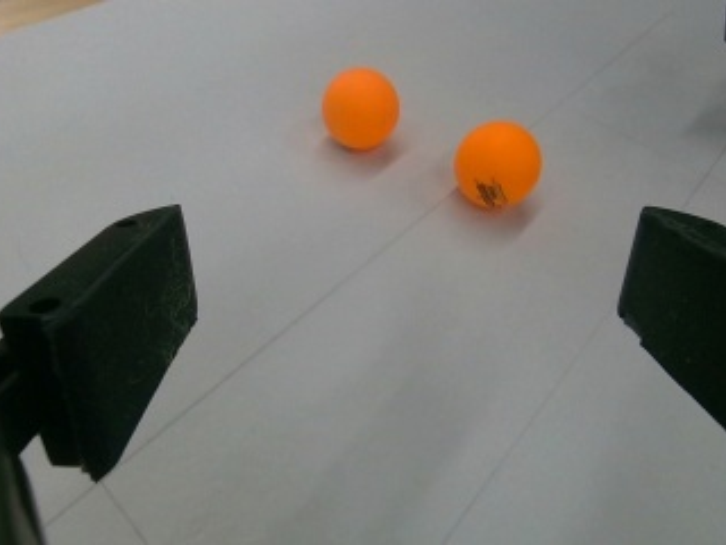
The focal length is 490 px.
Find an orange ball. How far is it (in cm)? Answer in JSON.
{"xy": [361, 103], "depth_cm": 23.7}
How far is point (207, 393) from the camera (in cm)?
17.6
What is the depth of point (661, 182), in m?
0.265
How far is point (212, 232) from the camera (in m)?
0.223
